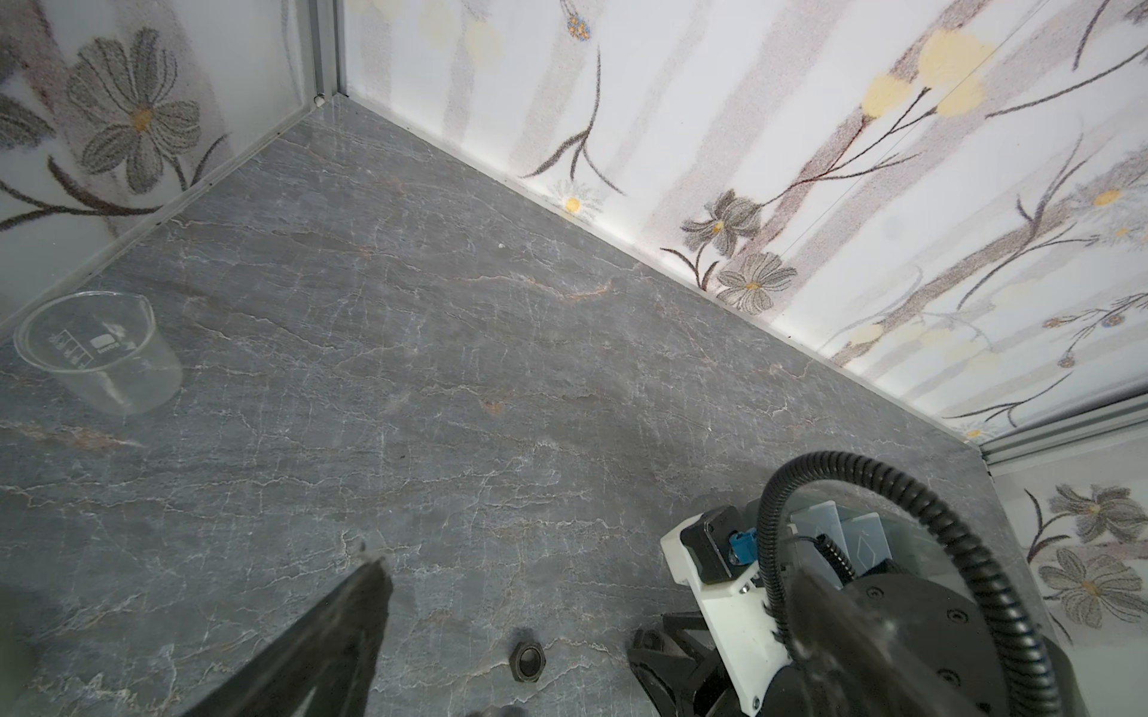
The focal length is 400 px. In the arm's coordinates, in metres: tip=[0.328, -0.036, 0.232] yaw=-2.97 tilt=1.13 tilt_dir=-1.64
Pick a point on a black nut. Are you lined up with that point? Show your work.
Black nut: pixel (528, 658)
Going straight down, the gripper lands at: (430, 622)
Error right in the picture ≈ 0.066 m
Error up in the picture ≈ -0.018 m
Picture right, in the arm's axes = (cos(yaw), sin(yaw)) = (cos(-2.97), sin(-2.97)) = (-0.985, -0.171)
Picture up, in the arm's axes = (-sin(yaw), cos(yaw)) = (0.171, -0.985)
Move = error right × picture right + error up × picture up = 0.066 × (-0.985, -0.171) + (-0.018) × (0.171, -0.985) = (-0.068, 0.006) m
Target = tip + move = (0.328, -0.036) + (-0.068, 0.006) = (0.260, -0.030) m
Length of the move = √((-0.068)² + 0.006²) = 0.068 m
Lined up (within 0.02 m)? 0.068 ≥ 0.02, so no
